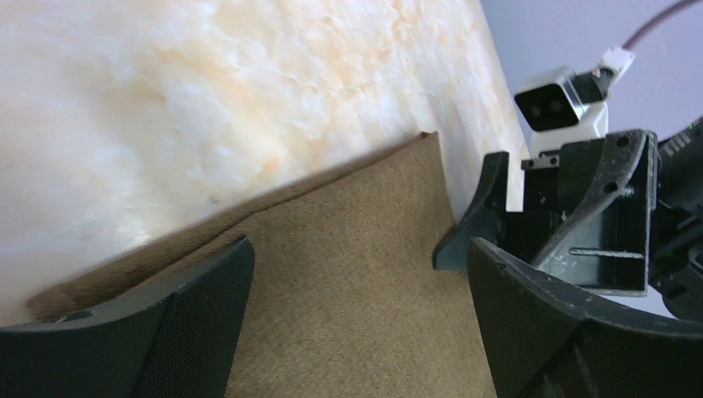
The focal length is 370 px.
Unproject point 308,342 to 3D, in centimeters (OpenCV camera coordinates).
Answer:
(-2.0, 6.7, 17.2)

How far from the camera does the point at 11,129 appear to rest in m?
0.10

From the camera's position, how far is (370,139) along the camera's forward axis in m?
0.23

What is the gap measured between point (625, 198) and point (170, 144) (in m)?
0.25

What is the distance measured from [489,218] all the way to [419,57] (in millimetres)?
143

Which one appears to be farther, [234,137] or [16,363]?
[234,137]

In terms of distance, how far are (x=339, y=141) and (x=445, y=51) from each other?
0.20 meters

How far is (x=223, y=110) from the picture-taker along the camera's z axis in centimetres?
15.7

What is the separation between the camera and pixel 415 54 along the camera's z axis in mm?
296

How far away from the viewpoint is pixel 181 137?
0.464 ft

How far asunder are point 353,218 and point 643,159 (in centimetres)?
18.3

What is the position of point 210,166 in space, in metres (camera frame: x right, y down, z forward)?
(-0.057, -0.013, 0.149)

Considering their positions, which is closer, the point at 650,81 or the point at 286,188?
the point at 286,188

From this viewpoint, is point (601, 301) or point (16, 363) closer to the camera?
point (16, 363)

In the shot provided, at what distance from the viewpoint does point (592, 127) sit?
0.874 feet

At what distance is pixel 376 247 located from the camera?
21.9 centimetres

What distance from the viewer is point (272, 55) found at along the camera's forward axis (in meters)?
0.18

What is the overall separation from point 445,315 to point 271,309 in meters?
0.16

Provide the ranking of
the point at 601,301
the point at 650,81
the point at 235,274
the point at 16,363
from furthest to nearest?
the point at 650,81 → the point at 235,274 → the point at 601,301 → the point at 16,363

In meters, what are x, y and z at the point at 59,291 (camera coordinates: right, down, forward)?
(-0.085, 0.027, 0.107)

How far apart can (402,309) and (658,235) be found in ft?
0.74

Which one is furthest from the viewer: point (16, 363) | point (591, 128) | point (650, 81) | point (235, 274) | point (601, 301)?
point (650, 81)

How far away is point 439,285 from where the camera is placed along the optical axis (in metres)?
0.27
